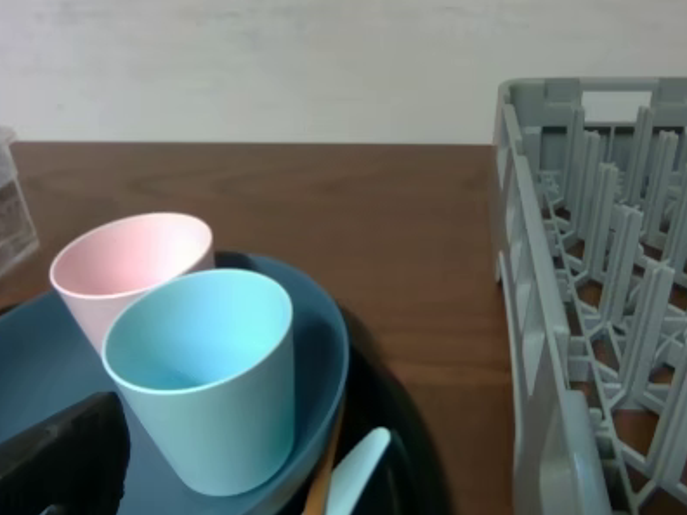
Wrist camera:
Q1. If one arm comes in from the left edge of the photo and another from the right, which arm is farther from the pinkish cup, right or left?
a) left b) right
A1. b

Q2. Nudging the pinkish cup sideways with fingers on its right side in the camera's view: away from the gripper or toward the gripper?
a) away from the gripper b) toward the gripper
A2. a

